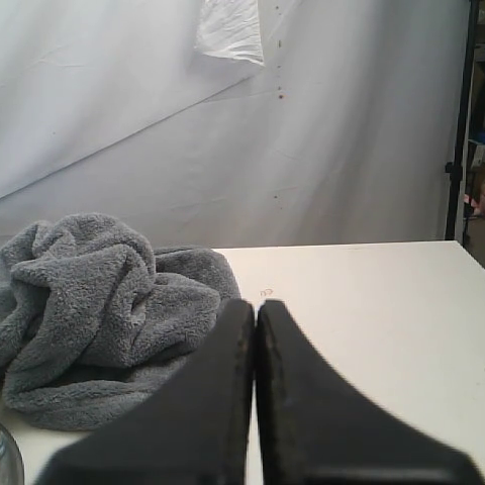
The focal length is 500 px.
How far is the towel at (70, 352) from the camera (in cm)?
43.9
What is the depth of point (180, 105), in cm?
117.3
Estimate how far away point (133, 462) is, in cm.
5.2
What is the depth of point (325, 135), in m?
1.233
